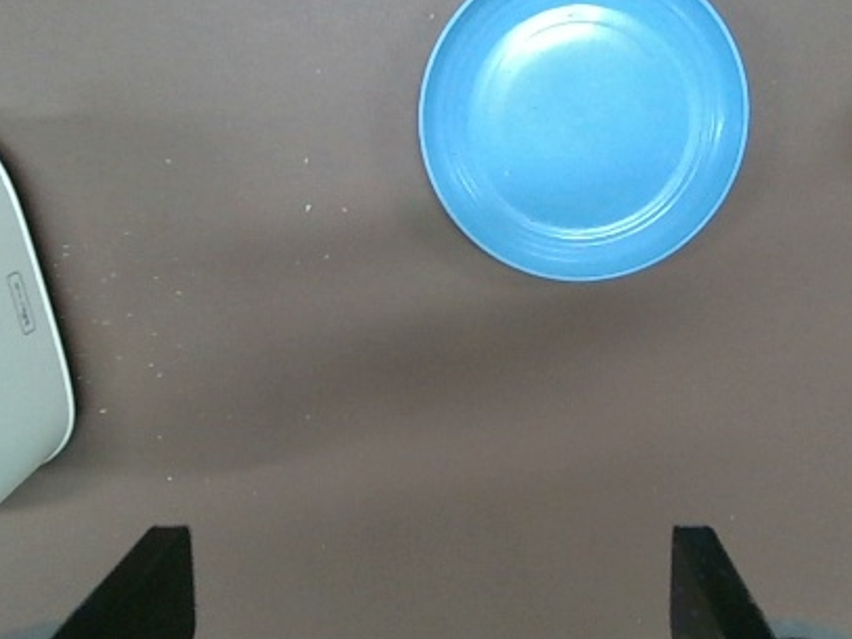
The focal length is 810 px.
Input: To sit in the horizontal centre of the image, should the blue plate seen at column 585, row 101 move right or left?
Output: Left
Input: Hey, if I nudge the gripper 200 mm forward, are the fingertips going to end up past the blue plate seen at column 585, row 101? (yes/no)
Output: No
